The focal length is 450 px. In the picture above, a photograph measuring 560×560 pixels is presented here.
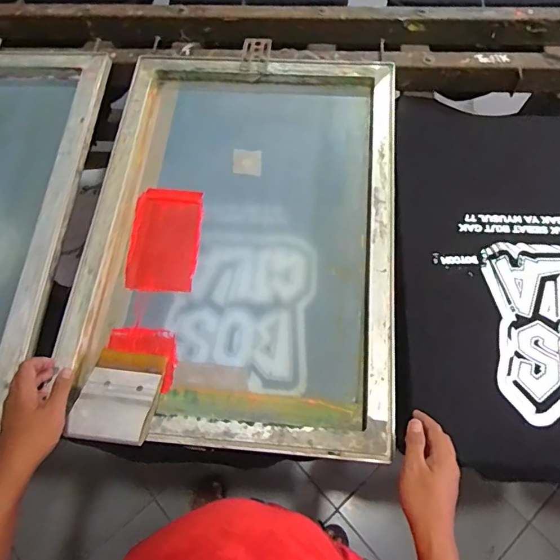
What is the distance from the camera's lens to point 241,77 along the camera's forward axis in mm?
825

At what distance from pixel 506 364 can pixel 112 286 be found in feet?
1.902

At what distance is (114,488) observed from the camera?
52.90 inches

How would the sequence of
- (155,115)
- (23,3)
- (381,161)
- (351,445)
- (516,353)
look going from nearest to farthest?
(351,445)
(516,353)
(381,161)
(155,115)
(23,3)

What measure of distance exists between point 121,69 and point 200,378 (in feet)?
2.045

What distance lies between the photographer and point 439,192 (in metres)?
0.742

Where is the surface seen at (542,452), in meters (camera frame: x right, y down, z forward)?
(0.341, 0.224, 0.586)

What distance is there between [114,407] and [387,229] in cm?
45.2

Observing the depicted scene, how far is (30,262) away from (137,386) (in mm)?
252

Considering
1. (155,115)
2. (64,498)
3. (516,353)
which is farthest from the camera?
(64,498)

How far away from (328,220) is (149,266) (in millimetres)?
286

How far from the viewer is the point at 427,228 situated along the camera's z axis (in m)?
0.720

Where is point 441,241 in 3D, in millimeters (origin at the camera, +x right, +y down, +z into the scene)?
(254, -61, 711)

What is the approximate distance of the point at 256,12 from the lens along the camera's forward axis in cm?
93.5

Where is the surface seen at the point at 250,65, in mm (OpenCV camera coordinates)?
(-53, -394, 827)

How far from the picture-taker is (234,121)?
2.611 ft

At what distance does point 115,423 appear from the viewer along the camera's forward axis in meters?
0.554

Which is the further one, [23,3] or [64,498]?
[64,498]

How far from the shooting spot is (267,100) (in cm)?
81.3

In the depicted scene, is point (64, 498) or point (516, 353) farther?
point (64, 498)

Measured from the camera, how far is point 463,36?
0.918 m

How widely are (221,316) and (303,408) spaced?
0.179 metres

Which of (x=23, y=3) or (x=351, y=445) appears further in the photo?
(x=23, y=3)
